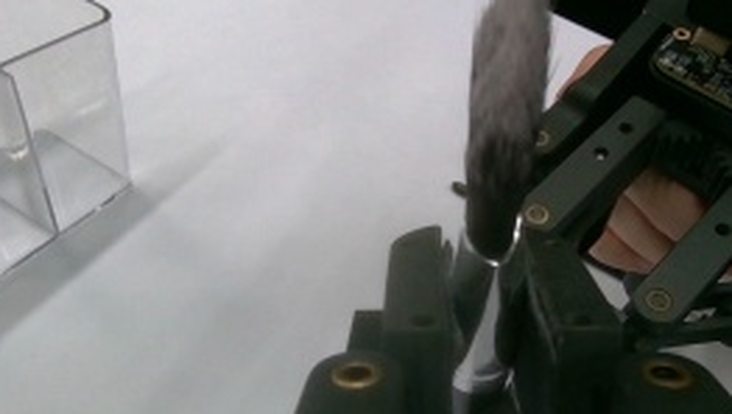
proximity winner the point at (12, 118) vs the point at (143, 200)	the point at (12, 118)
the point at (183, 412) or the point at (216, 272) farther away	the point at (216, 272)
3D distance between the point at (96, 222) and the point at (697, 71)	0.236 m
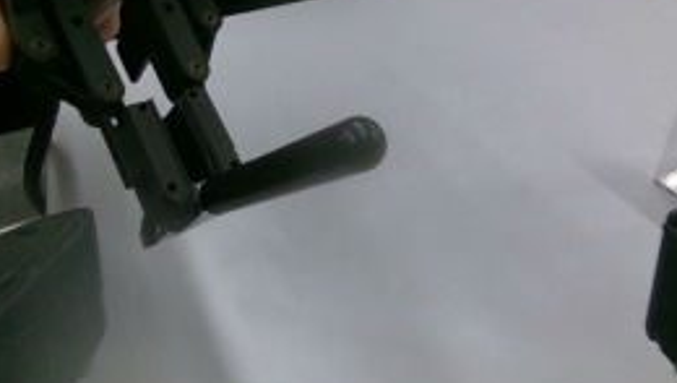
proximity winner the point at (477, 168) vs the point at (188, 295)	the point at (188, 295)
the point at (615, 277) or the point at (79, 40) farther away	the point at (615, 277)
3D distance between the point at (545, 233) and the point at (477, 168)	0.057 m
